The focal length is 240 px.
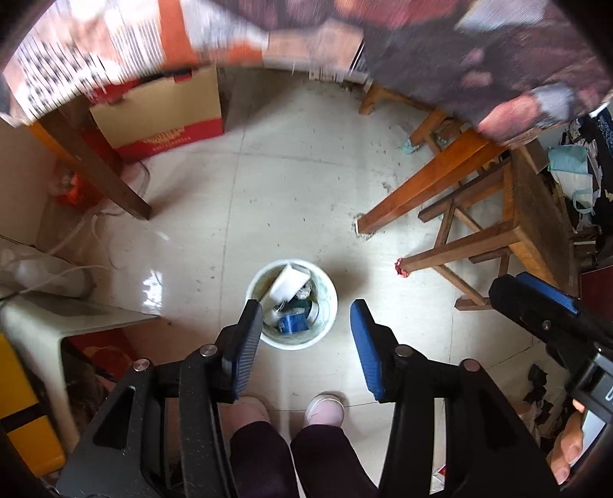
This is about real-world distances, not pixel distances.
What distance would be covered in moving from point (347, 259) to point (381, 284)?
0.429 ft

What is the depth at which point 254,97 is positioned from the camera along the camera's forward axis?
29.87 inches

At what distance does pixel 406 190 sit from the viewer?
17.59 inches

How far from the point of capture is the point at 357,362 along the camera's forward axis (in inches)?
24.56

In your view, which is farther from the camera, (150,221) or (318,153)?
(318,153)

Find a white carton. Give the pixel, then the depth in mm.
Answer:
(289,285), 488 mm

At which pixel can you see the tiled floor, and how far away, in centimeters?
[291, 184], 70.3 centimeters

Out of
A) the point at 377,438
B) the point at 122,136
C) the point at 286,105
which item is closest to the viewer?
the point at 122,136

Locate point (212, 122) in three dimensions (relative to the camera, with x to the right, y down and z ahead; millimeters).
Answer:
(-291, -382, 611)

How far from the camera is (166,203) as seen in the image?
0.616 m

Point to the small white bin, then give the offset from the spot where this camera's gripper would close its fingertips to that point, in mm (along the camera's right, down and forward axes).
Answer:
[293,305], offset (-31, 101, 405)

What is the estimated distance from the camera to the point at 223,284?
604 millimetres

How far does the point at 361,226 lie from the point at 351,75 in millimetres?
555

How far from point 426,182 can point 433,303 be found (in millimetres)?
506

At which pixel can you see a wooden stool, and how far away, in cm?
(498, 238), 33.4 cm

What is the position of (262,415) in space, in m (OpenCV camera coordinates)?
(-0.116, 0.438, 0.490)

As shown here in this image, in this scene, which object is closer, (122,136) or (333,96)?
(122,136)

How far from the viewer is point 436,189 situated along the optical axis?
38.6 centimetres

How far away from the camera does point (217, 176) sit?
2.179ft

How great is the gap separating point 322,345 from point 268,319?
202 millimetres

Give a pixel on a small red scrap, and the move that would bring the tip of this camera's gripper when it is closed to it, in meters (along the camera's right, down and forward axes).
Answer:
(405,274), offset (0.309, 0.052, 0.564)

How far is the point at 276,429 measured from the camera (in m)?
0.534

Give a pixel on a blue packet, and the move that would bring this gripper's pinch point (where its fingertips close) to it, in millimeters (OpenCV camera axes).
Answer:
[293, 324], offset (-29, 137, 373)
